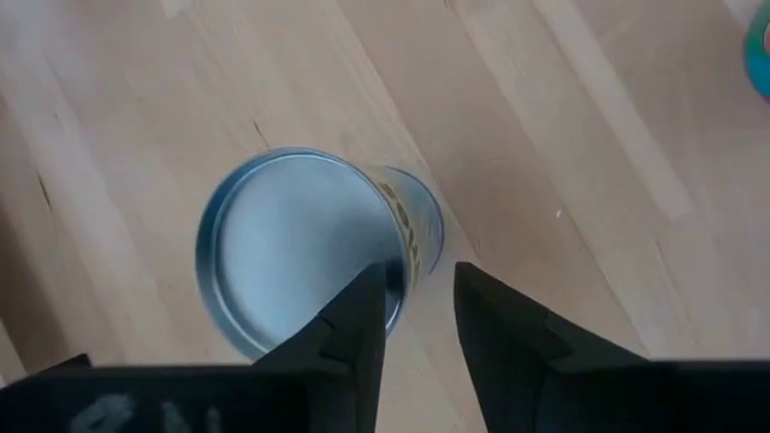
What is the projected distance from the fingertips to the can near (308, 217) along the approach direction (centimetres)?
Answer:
1.2
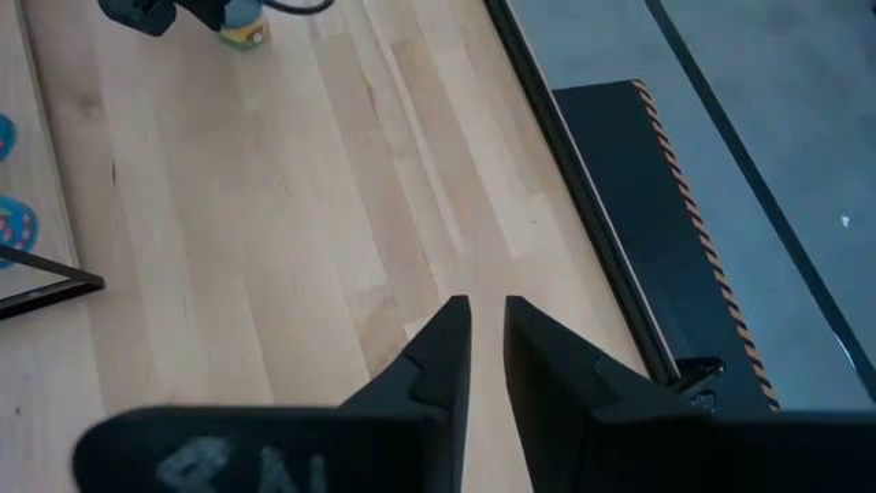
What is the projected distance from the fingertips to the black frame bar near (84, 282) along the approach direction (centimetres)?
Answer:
26.9
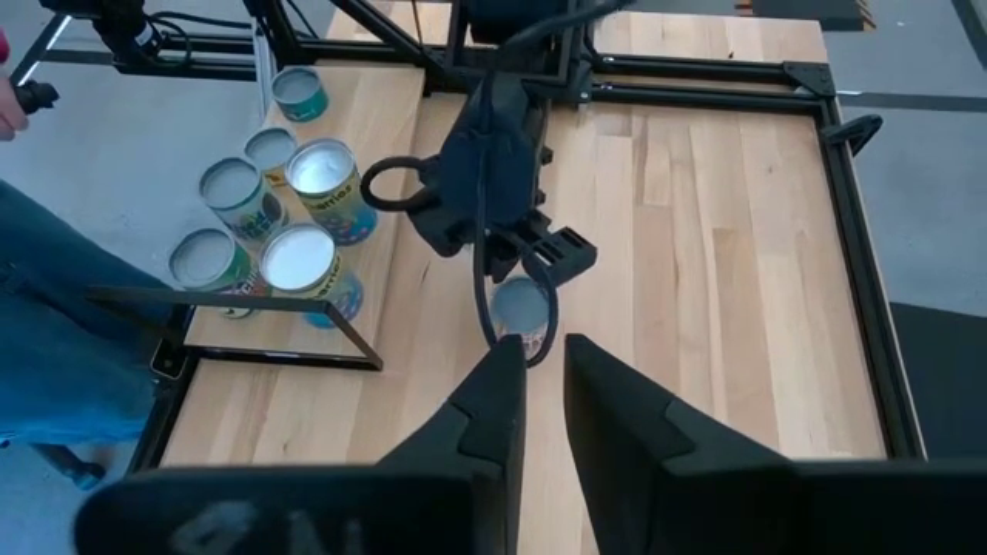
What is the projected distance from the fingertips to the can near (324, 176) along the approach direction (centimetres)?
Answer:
38.9
